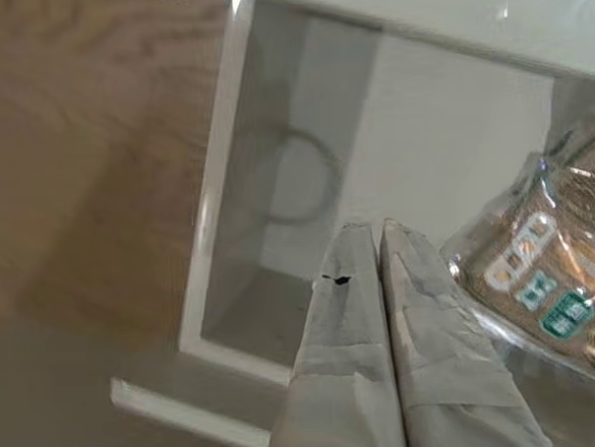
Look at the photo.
Is distance camera to the spot at pixel (190, 189) smaller than 300 cm?
yep
What distance is the spot at pixel (219, 218) from the camera at? Round it. Answer in a sentence.
In this image, the depth of the spot at pixel (219, 218) is roughly 46 cm.
Give me the range from the camera to the spot at pixel (128, 170). Round it. Answer in a sentence.
The spot at pixel (128, 170) appears at a camera distance of 110 cm.
Work out how far the spot at pixel (504, 275) is from the camera's viewpoint. Round it. Answer in a sentence.
The camera depth at the spot at pixel (504, 275) is 53 cm.
Say the depth of the spot at pixel (68, 339). Round it. Answer in a sentence.
The spot at pixel (68, 339) lies at roughly 120 cm from the camera.
